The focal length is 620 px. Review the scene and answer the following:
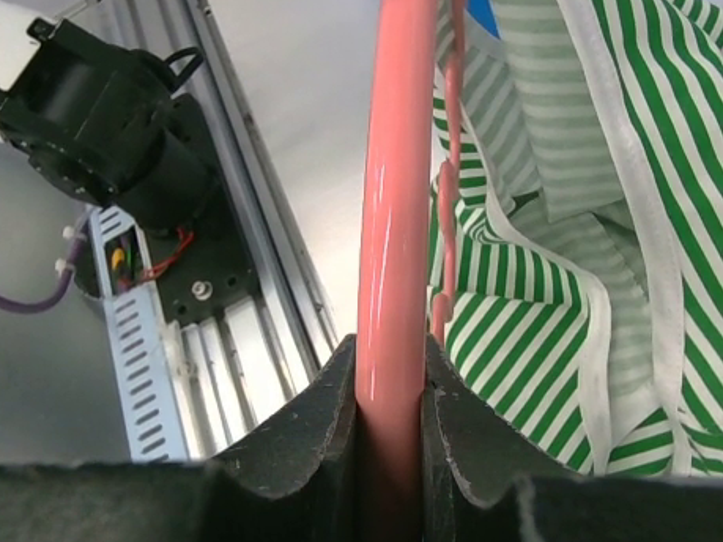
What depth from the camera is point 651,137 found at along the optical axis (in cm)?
20.3

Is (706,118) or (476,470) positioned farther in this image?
(706,118)

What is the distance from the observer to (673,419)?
236mm

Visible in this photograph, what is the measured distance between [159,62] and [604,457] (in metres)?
0.323

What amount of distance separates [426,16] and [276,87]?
396mm

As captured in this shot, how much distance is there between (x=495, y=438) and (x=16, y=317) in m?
0.496

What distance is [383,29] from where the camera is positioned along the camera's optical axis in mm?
116

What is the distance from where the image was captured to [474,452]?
8.2 centimetres

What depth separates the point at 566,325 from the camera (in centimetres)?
27.0

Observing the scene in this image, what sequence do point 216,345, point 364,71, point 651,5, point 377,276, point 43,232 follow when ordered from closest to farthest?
point 377,276
point 651,5
point 216,345
point 364,71
point 43,232

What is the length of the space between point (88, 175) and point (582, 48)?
0.922 feet

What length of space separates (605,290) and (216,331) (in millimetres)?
257

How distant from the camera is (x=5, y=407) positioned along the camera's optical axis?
46.1cm

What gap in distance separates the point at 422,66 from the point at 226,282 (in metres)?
0.327

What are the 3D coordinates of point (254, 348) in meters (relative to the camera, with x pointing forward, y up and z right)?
(0.403, -0.050, -0.068)

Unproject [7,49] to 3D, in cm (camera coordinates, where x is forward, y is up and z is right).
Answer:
(33.2, 11.5, -18.4)

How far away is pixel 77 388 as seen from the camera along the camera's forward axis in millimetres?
443

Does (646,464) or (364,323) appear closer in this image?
(364,323)

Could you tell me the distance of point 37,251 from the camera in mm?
515

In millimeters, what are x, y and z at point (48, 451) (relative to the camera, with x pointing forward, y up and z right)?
(431, -122, -211)

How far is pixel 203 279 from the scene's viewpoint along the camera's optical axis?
0.429m

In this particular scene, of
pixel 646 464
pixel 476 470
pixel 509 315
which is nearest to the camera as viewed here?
pixel 476 470

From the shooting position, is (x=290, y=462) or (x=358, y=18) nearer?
(x=290, y=462)
